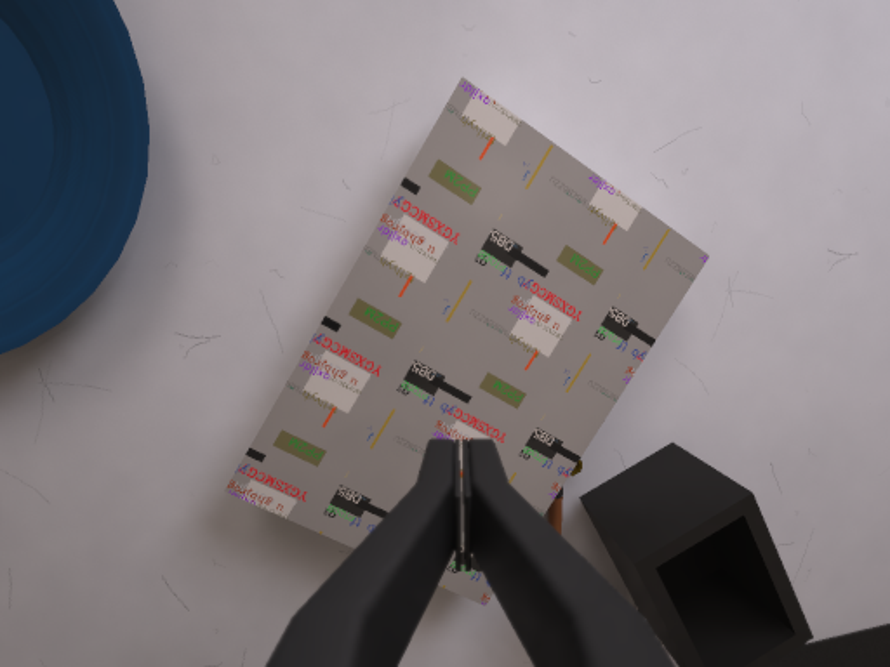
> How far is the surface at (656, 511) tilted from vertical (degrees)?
0 degrees.
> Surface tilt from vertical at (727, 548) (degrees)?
0 degrees.
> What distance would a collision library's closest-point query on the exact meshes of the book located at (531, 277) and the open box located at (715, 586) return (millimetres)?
28 millimeters.
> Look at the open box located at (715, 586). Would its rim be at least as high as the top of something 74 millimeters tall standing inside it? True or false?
False.
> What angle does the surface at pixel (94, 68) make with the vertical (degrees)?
71 degrees.
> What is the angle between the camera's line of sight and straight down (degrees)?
12 degrees.
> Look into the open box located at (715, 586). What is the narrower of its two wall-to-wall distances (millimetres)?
45 millimeters.
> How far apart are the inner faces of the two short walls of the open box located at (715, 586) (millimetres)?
74 millimeters.
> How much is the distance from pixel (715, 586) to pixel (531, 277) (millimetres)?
208 millimeters.
